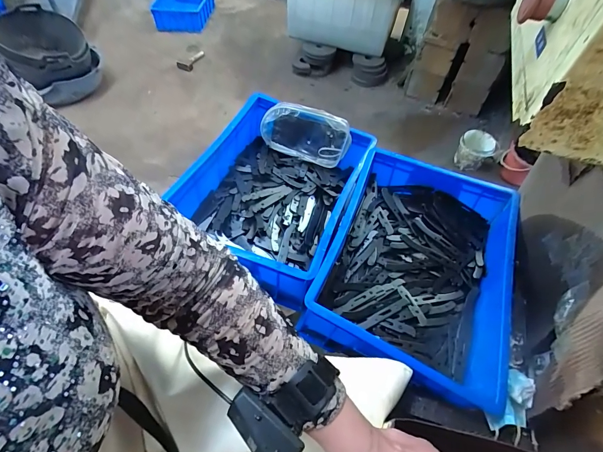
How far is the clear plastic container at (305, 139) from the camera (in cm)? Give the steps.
Endpoints: (262, 118), (349, 147)
Actual size ≈ 20.5 cm
Size in the image = √((349 − 262)² + (147 − 118)²) = 92 px
Focal length ≈ 330 px
Depth = focal length × actual size ÷ size in the image = 330 × 20.5 ÷ 92 = 73.5 cm
